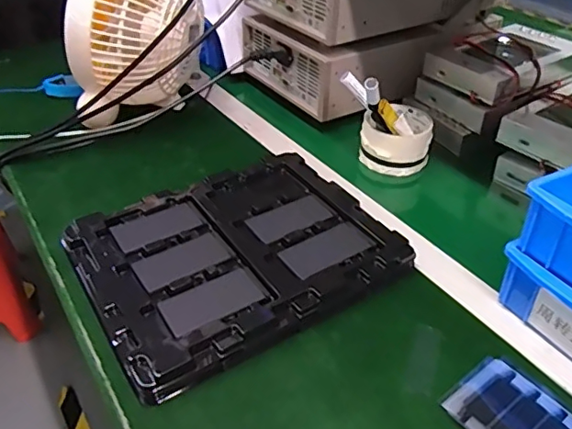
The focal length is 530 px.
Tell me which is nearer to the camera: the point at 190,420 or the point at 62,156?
the point at 190,420

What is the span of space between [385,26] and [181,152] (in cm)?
32.0

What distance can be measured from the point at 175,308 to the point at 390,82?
0.472m

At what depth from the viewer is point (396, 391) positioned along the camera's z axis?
16.57 inches

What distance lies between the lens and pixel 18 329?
1.282 meters

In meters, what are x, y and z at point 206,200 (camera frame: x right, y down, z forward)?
(-0.086, -0.015, 0.569)

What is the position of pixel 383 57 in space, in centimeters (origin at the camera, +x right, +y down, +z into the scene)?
(13.4, -21.7, 73.3)

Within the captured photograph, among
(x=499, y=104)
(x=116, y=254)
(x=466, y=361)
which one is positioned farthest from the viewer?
(x=499, y=104)

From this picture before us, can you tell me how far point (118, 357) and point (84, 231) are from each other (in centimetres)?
15.3

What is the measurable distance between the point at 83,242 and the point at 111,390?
159mm

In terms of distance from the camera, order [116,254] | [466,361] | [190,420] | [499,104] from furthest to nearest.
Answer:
[499,104], [116,254], [466,361], [190,420]

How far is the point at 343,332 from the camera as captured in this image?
46.7 cm

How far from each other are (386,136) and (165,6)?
1.041 feet

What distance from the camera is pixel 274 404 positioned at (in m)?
0.406

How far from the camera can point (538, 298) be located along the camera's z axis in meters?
0.454

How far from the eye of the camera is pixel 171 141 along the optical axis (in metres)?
0.719

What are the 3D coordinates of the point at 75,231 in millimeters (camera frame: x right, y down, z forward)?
(-207, 17, 521)

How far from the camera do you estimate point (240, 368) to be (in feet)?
1.412

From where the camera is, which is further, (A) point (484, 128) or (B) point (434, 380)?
(A) point (484, 128)

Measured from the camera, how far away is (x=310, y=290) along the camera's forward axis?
465 mm

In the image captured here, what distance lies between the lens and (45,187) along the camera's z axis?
0.618m

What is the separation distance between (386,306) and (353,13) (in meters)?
0.373

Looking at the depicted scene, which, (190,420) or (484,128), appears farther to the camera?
(484,128)
